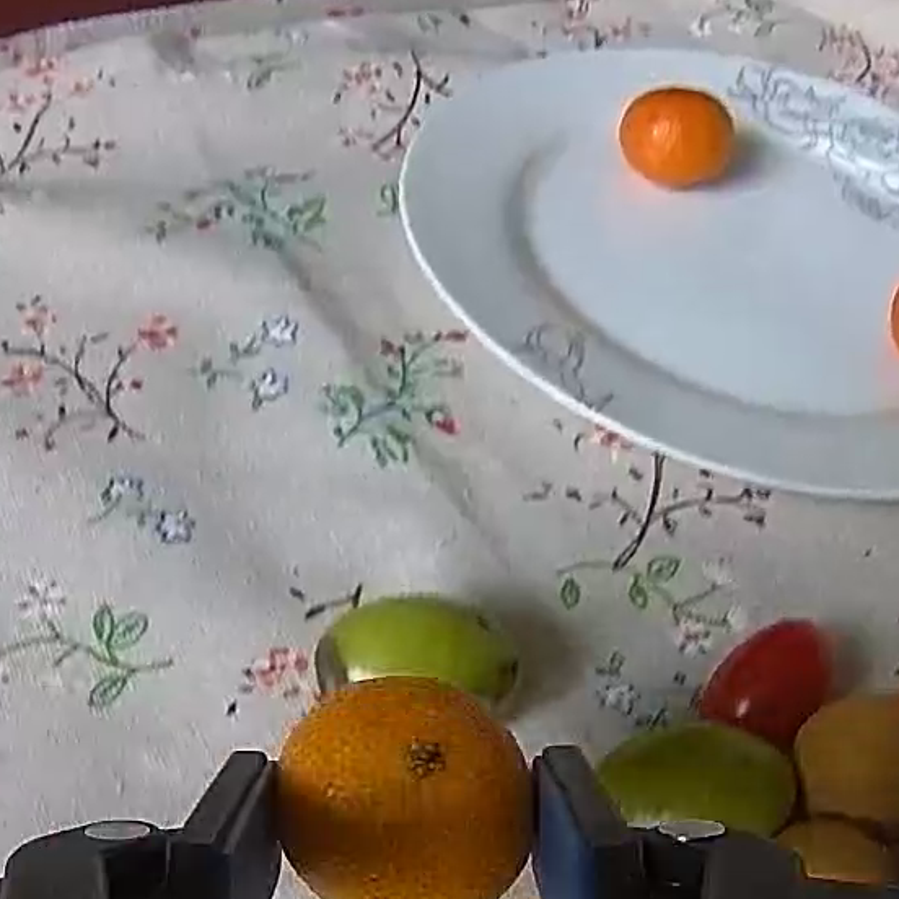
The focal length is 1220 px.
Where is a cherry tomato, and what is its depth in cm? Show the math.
Position in the image: (769, 681)
Edges: (731, 649), (811, 714)
Size in the image = √((811 - 731)² + (714 - 649)²) = 103 px
Real size ≈ 1.9 cm
Distance = focal length · real size / size in the image = 1220 · 1.9 / 103 = 22.5 cm
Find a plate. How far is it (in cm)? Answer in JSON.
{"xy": [723, 321], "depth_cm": 31.0}
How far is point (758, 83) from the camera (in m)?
0.389
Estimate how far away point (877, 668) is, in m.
0.238
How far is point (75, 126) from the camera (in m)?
0.353
